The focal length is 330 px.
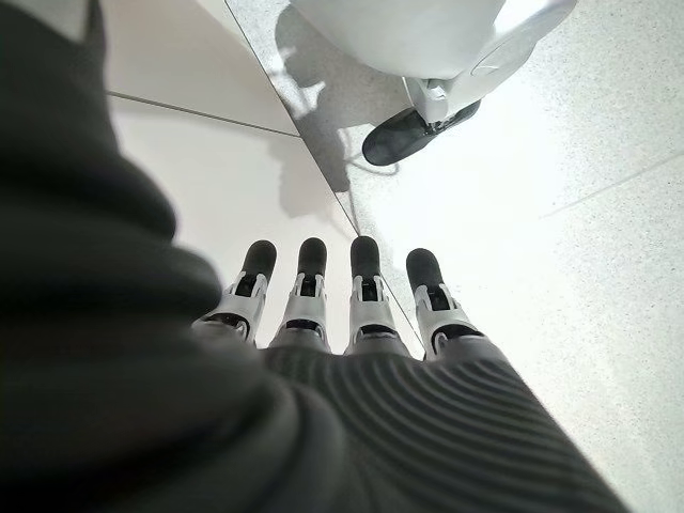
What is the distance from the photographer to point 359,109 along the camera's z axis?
0.599 m

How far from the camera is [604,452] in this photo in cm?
65.0

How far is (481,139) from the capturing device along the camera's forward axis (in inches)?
22.10

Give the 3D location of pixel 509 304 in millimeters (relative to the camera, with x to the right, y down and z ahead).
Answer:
(345, 123, 619)

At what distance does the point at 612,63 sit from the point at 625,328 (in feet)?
1.377

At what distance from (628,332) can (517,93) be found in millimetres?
439

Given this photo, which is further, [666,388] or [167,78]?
[666,388]

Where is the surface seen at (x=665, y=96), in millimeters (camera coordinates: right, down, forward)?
(481, -194, 478)

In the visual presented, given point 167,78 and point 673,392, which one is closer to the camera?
point 167,78

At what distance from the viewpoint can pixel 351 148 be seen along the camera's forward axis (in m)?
0.621

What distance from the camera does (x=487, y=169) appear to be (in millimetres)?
570

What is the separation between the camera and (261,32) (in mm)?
594

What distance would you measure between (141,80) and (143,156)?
0.229ft

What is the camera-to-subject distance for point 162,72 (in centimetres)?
26.9

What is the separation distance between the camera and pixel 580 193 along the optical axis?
54.0 centimetres

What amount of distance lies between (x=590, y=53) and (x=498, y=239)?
0.295 meters

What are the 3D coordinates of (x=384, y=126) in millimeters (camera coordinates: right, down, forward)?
(110, -186, 569)

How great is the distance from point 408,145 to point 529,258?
0.935 feet

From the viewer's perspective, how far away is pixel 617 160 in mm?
515

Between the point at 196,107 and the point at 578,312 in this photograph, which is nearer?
the point at 196,107

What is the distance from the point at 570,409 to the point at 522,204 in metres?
0.406
